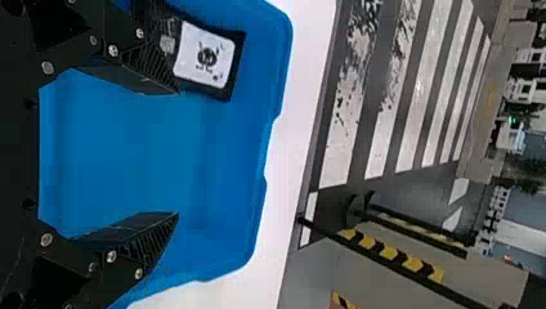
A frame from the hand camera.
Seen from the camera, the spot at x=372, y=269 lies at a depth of 2.35 m.
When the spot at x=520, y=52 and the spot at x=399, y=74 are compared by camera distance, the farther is the spot at x=520, y=52.
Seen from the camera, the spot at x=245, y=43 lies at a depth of 0.35 m.
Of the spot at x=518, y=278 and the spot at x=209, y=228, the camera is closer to the spot at x=209, y=228.
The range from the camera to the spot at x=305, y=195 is 1.94 m.
